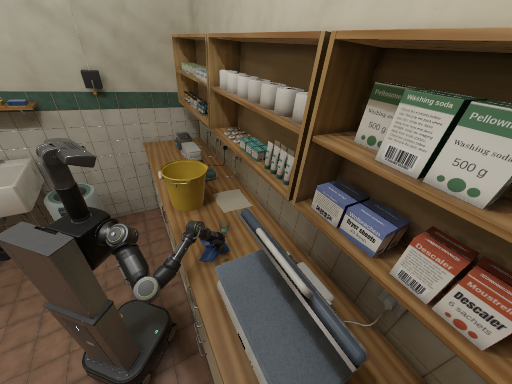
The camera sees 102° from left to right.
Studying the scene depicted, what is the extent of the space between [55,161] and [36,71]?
1.62 meters

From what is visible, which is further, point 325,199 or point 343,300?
point 343,300

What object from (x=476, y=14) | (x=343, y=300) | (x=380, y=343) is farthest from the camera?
(x=343, y=300)

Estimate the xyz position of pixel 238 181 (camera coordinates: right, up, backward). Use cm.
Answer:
(-14.8, 8.9, -176.4)

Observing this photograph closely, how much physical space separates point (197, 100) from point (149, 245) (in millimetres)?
1569

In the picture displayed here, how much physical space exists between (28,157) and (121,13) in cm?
147.4

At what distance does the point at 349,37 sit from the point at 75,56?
85.43 inches

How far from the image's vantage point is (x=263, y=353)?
0.70 metres

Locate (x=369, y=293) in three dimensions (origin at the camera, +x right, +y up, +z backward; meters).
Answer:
(0.475, -0.425, -0.876)

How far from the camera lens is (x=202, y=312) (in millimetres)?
871

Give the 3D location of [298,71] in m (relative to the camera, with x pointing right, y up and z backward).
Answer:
(0.190, 0.539, -0.937)

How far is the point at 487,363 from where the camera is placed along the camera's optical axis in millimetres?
423

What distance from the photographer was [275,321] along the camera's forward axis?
2.581 ft

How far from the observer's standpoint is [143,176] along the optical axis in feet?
8.02

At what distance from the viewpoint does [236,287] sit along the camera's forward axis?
0.89 m

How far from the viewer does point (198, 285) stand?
38.08 inches

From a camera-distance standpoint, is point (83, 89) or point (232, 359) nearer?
point (232, 359)

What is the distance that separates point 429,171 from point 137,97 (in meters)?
2.35

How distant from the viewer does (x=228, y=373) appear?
71.5 cm

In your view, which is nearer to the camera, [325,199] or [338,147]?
[338,147]

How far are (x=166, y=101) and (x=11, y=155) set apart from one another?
137.4 centimetres

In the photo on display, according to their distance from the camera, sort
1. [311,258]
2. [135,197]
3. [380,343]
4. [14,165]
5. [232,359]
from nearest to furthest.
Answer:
1. [232,359]
2. [380,343]
3. [311,258]
4. [14,165]
5. [135,197]

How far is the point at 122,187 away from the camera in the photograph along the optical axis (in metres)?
2.39
